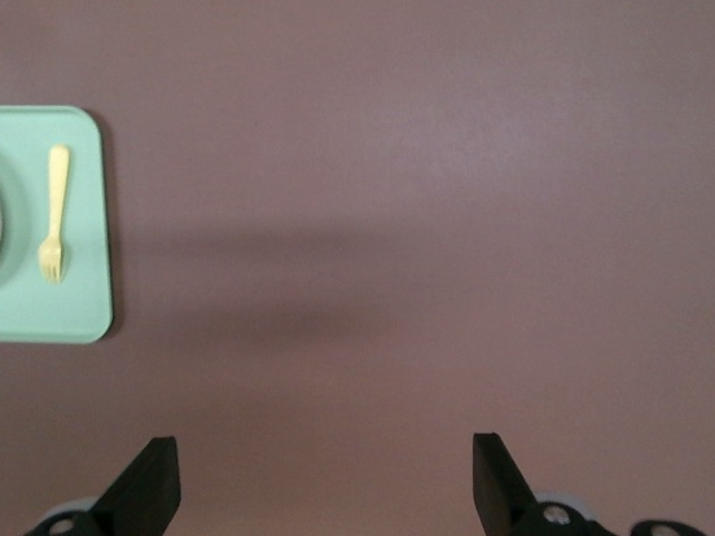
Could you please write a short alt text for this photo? A robot gripper's view of a mostly bare surface with part of a tray and some cutlery at the left.
Let me check the distance from point (692, 171) to point (551, 405). Use inches. Just the number. 11.5
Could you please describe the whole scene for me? A mint-green tray with a pale yellow fork on it sits at the left edge of a plain, brownish-mauve surface. Two black gripper fingers reach in from the bottom of the photo, and the rest of the surface is empty apart from some soft shadows.
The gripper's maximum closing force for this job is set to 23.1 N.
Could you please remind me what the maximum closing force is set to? 23.1 N
How far do you reckon point (665, 416) is from point (65, 196)? Use inches. Just the number. 28.3
I'd like to know the distance between point (51, 404) and the fork at (55, 211). Use inches. Just the number. 9.4
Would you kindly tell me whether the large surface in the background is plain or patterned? Plain, with soft shadows
